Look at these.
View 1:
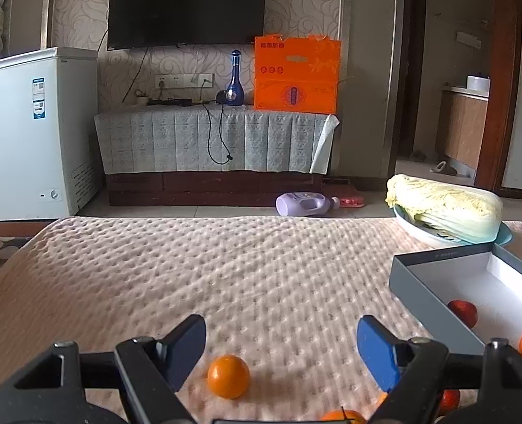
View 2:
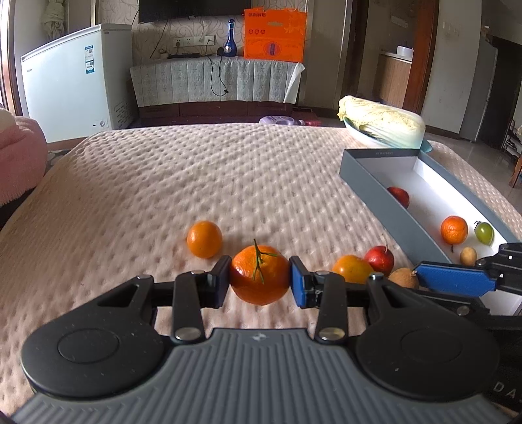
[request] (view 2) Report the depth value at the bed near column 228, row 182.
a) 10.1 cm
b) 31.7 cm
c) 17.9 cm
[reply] b
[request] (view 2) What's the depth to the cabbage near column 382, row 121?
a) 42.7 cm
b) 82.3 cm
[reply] a
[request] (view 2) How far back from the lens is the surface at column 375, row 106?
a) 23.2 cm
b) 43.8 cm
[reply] b
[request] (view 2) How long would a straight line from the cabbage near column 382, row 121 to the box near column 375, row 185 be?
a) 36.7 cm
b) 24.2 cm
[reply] b
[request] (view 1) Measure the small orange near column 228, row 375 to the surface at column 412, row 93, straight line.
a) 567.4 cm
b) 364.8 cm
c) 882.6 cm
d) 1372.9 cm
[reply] b
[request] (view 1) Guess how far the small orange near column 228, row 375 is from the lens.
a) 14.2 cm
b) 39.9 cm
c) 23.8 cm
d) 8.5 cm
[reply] c
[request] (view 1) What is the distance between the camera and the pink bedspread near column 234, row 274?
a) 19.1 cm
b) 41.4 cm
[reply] b
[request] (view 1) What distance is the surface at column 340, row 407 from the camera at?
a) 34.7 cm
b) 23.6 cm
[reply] b
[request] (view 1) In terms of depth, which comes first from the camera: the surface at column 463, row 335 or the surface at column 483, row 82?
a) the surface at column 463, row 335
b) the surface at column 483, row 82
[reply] a
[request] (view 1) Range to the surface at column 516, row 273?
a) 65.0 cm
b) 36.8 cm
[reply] b
